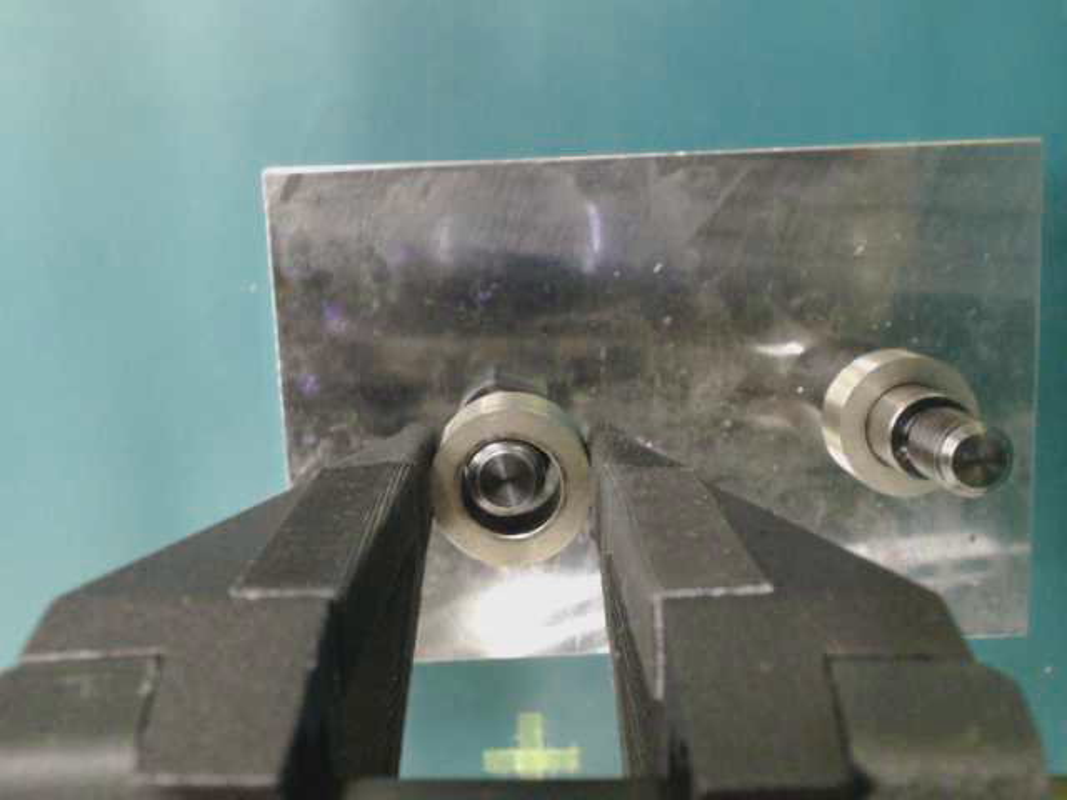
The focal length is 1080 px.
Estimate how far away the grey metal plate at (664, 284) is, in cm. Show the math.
Physical size ≈ 14.6 cm
Edges: (286, 411), (1033, 386)
Size in the image = √((1033 - 286)² + (411 - 386)²) = 747 px
Depth = focal length × physical size / size in the image = 1080 × 14.6 / 747 = 21.1 cm
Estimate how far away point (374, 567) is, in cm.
11.0
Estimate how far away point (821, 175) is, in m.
0.206
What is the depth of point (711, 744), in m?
0.079
